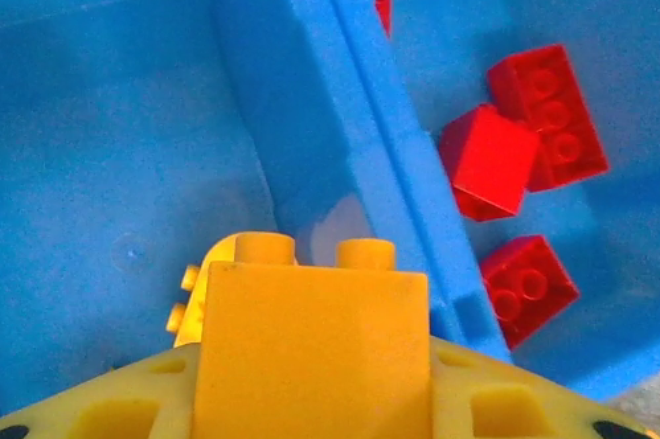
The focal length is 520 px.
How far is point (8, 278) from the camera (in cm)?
20.6
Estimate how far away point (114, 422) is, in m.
0.069
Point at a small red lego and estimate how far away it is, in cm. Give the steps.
Position in the image: (536, 90)
Opposite edges: (522, 53), (569, 182)
Size in the image = sqrt((569 - 522)^2 + (182 - 53)^2) = 137 px
Physical size: about 6.4 cm
Distance = focal length * physical size / size in the image = 520 * 6.4 / 137 = 24.3 cm
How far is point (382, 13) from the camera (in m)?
0.235
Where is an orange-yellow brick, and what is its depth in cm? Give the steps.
Position in the image: (312, 399)
Opposite edges: (200, 361), (429, 365)
Size in the image = sqrt((429 - 200)^2 + (365 - 361)^2) = 229 px
Physical size: about 3.0 cm
Distance = focal length * physical size / size in the image = 520 * 3.0 / 229 = 6.8 cm
